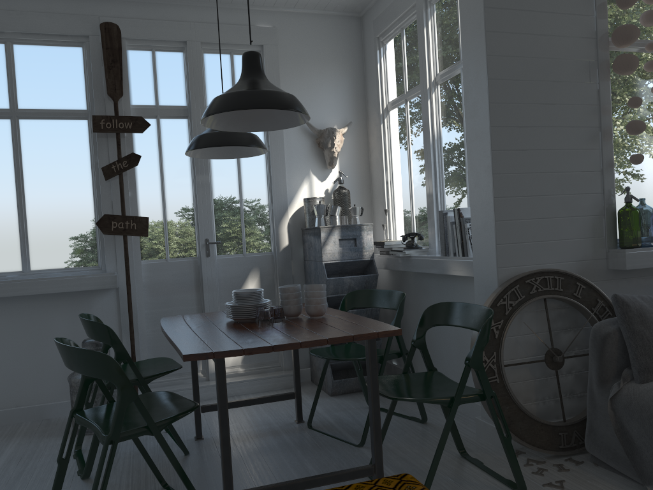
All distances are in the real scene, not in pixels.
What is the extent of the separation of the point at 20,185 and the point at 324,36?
124 inches

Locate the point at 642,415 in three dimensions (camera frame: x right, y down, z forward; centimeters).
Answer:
(165, 84, 296)

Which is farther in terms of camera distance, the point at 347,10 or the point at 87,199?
the point at 347,10

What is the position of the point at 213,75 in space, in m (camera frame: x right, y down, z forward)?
(-1.07, -1.71, 5.38)

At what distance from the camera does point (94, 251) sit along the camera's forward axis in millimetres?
5066

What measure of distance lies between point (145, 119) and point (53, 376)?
242 centimetres

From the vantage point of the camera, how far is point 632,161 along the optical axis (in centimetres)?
378

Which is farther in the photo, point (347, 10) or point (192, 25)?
point (347, 10)

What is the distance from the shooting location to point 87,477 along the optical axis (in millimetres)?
3543

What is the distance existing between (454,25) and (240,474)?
11.6ft

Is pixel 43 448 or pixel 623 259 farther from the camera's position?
pixel 43 448

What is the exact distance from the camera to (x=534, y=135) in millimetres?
3647

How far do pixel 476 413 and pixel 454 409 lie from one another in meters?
1.48

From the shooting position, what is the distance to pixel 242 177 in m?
5.48

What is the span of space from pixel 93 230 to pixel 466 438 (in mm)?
3585

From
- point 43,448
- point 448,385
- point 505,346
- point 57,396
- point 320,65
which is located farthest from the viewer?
point 320,65

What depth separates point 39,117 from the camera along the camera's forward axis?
4.91 metres

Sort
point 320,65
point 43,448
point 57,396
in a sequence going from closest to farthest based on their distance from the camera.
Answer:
point 43,448, point 57,396, point 320,65

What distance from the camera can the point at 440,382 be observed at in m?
3.21

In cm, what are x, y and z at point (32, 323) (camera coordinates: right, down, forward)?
(-253, 59, 486)

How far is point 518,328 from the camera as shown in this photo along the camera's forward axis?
11.9ft

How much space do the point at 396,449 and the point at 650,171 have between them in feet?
8.72

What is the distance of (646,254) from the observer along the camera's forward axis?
12.3 feet
